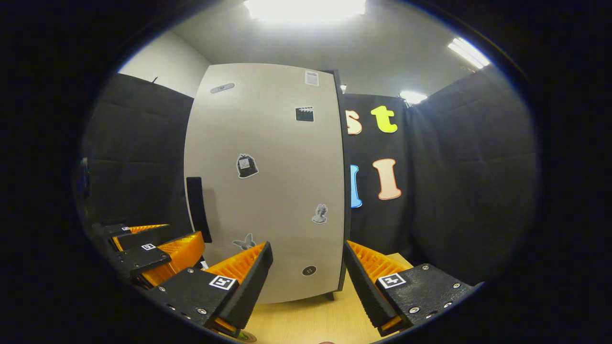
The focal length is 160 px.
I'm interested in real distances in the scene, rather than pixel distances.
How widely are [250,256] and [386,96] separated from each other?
1.57 meters

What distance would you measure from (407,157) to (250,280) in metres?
1.15

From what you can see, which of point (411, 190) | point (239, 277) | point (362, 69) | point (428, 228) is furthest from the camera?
point (362, 69)

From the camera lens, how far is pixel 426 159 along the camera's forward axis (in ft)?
2.61

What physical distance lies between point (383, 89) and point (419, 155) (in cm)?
91.4

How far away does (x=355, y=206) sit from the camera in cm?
85.4

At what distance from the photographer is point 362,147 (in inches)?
37.82

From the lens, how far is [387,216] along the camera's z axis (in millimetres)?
827

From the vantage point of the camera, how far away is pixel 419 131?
2.848 ft

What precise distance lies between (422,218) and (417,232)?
0.385 ft

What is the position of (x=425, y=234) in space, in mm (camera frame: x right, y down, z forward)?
(766, 429, 683)

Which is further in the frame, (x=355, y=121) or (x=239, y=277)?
(x=355, y=121)

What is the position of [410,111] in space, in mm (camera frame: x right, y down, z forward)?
(888, -622, 968)

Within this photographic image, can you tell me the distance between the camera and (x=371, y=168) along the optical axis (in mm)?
912

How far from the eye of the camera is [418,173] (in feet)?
2.75

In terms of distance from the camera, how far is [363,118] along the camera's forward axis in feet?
3.39

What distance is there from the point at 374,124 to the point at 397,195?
1.993 ft

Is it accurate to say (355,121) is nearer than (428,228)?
No

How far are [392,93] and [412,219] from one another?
1346mm

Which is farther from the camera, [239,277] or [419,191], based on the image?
[419,191]

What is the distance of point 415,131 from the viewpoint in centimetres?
90.1

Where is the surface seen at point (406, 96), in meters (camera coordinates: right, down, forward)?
(0.982, -0.883, 1.066)

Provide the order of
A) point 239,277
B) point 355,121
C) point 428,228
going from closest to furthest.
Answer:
point 239,277 < point 428,228 < point 355,121
